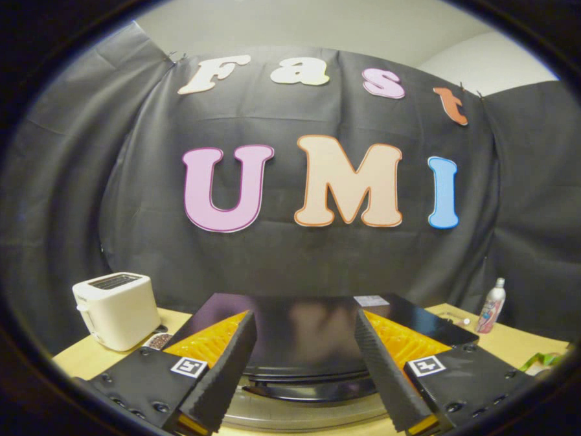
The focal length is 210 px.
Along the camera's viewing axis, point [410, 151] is 67cm out.
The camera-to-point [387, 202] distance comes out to 65cm.
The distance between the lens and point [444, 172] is 67cm.
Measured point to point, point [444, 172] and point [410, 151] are 18cm apart.
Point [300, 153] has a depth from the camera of 64cm.
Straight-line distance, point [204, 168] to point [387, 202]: 61cm.
